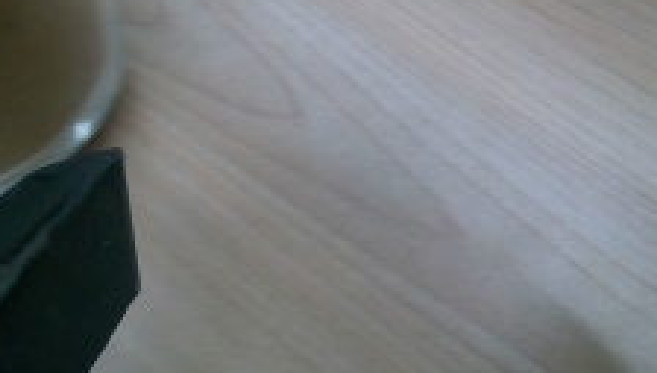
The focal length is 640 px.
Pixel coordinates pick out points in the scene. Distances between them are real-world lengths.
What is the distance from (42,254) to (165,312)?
7.8 centimetres

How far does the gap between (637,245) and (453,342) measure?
0.052 m

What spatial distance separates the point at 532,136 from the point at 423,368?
0.065 meters

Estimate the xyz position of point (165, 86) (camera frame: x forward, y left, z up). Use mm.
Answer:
(170, 43, 27)

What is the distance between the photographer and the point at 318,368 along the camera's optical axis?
14.2 cm

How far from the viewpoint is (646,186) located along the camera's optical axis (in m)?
0.156

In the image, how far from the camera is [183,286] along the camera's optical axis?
5.90 inches

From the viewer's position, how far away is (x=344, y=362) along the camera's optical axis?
0.142 meters

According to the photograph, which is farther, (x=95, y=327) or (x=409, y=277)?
(x=409, y=277)

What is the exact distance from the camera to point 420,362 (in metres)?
0.142

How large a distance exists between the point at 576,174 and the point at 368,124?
0.055 metres

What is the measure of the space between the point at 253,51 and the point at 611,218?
0.103 m

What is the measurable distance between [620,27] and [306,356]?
0.126m

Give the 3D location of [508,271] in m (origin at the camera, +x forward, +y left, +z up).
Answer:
(0.149, -0.042, -0.020)

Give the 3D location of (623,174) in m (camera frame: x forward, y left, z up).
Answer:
(0.158, -0.075, 0.003)

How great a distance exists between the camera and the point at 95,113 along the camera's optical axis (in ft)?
0.513

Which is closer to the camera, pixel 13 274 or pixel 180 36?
pixel 13 274

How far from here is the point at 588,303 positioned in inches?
5.73

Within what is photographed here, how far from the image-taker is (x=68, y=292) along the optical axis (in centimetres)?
7.8

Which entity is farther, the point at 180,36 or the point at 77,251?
the point at 180,36

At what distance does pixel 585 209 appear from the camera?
0.506 ft
